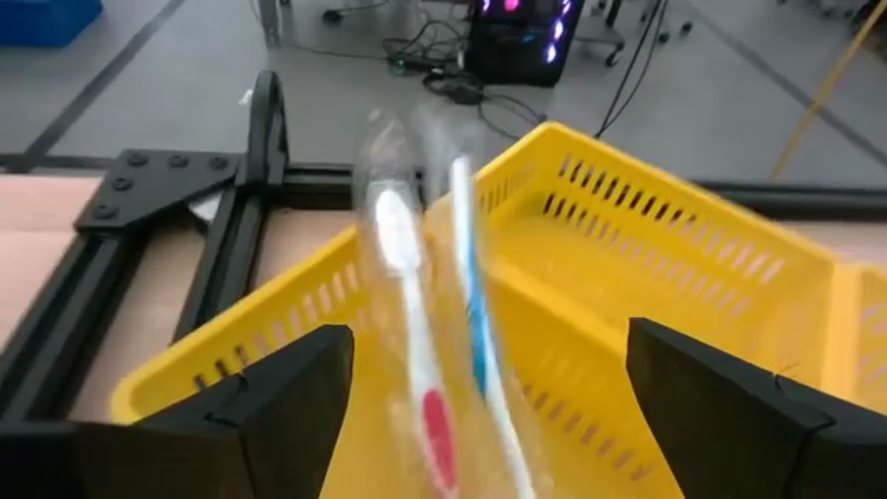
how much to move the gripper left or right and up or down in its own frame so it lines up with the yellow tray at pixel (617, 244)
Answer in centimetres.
Move 8.5 cm to the right and 2.6 cm down.
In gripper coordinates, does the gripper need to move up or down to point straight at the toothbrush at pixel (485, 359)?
In the tool frame, pointing straight at the toothbrush at pixel (485, 359) requires the gripper to move down.
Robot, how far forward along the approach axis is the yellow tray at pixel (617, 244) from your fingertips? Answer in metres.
0.142 m from the fingertips.
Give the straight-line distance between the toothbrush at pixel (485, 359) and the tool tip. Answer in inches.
About 1.3 in from the toothbrush at pixel (485, 359).
